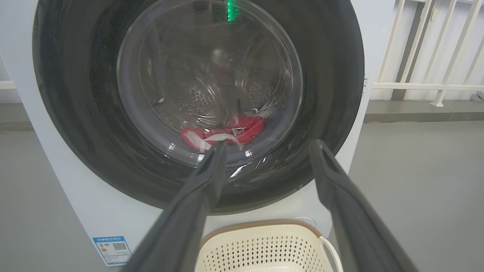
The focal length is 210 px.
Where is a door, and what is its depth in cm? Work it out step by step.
Pixel: (336, 69)
Opposite edges: (39, 88), (362, 88)
Size in pixels = 362 - 39 = 323 px
Physical size ≈ 46.7 cm
Depth = focal length · physical size / size in pixels = 210 · 46.7 / 323 = 30.4 cm
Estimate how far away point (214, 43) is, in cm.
37.2
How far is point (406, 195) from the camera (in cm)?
83.1
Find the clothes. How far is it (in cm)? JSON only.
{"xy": [234, 129], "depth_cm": 48.1}
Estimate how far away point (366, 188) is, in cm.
85.5
